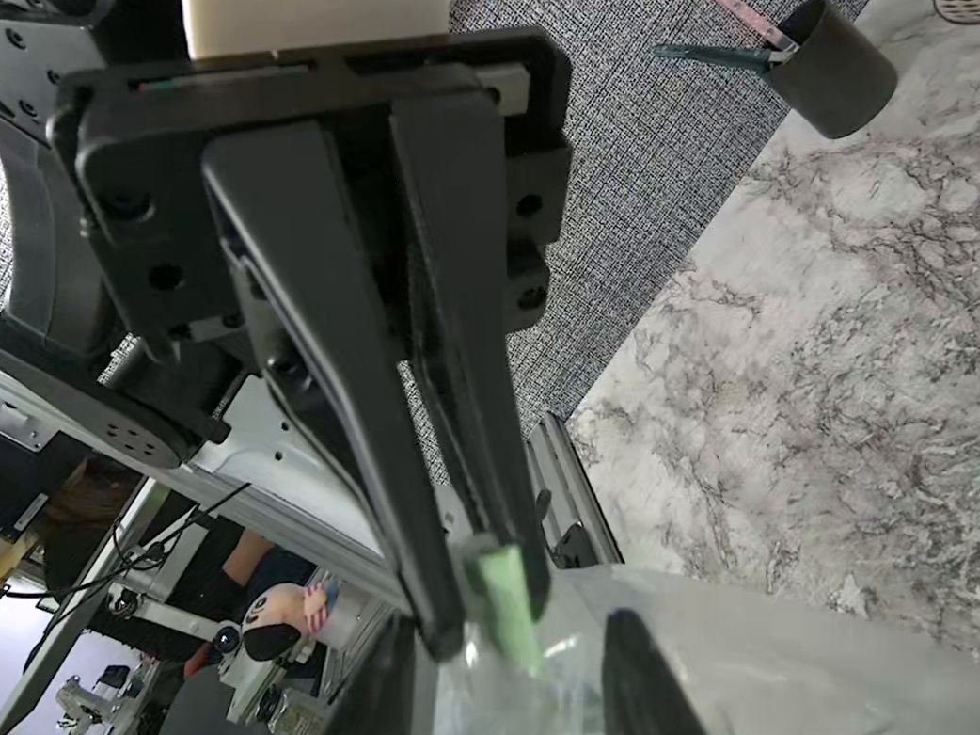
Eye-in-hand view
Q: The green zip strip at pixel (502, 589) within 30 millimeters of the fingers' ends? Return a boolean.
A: True
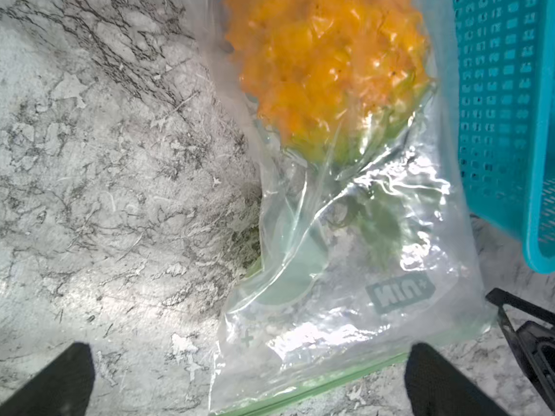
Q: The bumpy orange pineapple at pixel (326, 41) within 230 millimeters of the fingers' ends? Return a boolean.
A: True
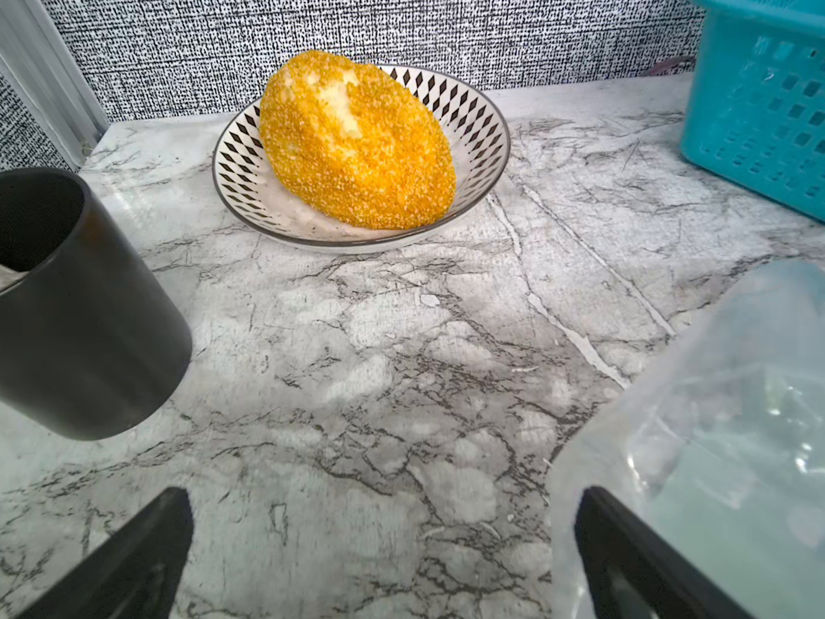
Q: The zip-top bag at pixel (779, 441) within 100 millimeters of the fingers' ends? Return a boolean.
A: False
